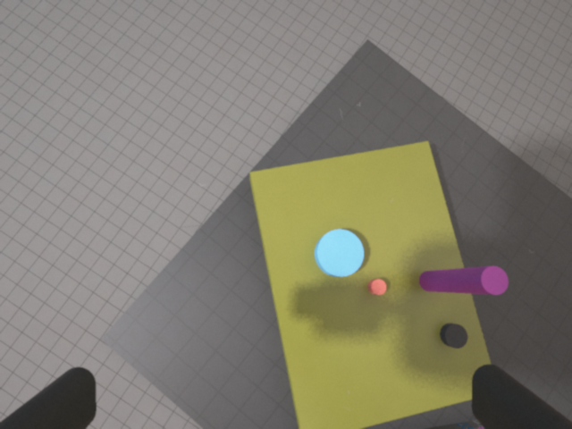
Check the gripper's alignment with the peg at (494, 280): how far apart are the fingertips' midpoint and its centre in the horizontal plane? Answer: About 10.1cm
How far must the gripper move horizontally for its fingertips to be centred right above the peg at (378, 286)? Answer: About 6.8cm
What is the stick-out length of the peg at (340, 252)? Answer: About 1.0cm
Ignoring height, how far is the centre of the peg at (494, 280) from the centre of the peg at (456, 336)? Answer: About 3.3cm
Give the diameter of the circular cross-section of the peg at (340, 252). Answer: About 2.7cm
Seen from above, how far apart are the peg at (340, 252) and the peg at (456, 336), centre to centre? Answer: About 8.2cm
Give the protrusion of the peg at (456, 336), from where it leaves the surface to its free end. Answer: About 0.6cm
